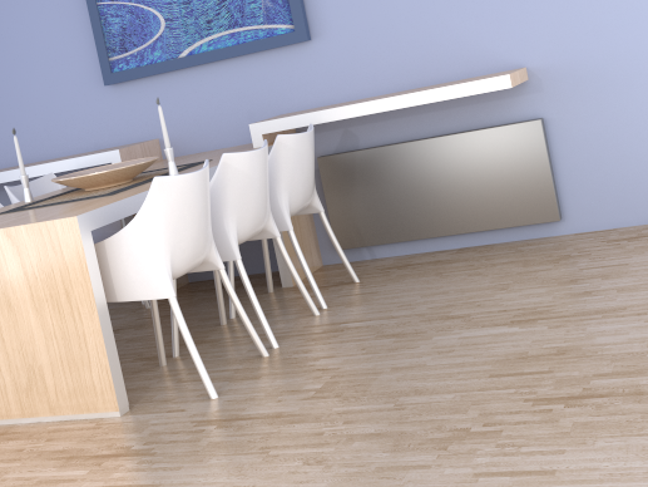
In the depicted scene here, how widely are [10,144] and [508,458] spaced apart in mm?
4504

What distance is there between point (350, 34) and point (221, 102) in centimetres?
82

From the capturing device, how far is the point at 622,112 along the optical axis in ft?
17.7

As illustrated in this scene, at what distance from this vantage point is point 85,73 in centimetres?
627

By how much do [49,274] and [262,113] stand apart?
7.75 ft

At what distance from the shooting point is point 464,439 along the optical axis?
305 centimetres

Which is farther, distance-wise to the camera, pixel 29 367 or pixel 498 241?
pixel 498 241

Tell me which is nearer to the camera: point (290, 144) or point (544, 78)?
point (290, 144)

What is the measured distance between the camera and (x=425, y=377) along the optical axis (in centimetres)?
368

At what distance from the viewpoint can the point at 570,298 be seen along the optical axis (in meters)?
4.34

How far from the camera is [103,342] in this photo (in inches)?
151

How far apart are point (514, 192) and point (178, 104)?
6.23ft

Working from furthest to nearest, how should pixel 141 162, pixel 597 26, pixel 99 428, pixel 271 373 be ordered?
pixel 597 26
pixel 141 162
pixel 271 373
pixel 99 428

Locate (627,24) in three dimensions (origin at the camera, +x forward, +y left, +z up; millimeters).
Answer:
(5292, -1405, 1022)

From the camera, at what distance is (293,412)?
11.7ft

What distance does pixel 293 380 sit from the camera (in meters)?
3.92

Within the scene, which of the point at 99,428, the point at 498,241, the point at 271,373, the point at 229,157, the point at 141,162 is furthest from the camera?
the point at 498,241

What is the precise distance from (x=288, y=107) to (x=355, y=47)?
49cm

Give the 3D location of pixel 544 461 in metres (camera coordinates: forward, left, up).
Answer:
(2.81, -0.53, -0.52)

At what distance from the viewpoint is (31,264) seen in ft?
12.7

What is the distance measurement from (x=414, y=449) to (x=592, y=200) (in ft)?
9.17

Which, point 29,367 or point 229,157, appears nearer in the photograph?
point 29,367

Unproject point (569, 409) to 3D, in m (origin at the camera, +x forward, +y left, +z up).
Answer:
(3.14, -0.66, -0.45)
